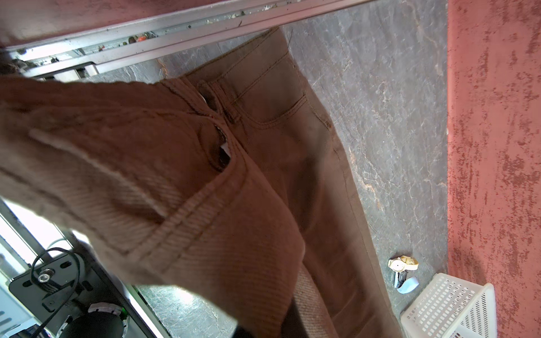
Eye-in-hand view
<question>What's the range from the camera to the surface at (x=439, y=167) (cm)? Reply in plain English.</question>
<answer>49.0 cm from the camera.</answer>
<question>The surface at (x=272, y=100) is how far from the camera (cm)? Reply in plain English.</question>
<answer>27.9 cm or so.</answer>
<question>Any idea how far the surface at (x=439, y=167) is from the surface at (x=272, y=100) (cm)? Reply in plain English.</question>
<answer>Close to 49.3 cm.</answer>
